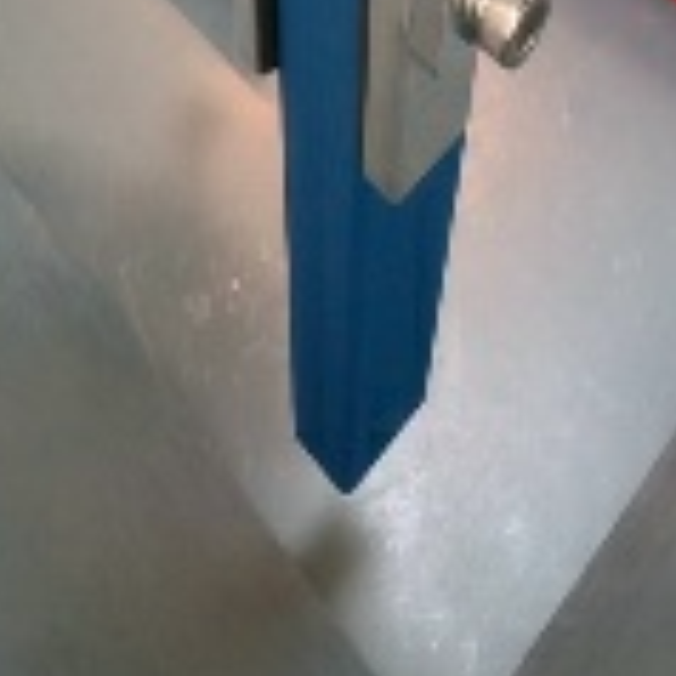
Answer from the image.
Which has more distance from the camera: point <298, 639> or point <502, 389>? point <502, 389>
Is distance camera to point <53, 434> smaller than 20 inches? yes
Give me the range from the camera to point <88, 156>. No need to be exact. around 13 inches
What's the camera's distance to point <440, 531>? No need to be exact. around 11 inches
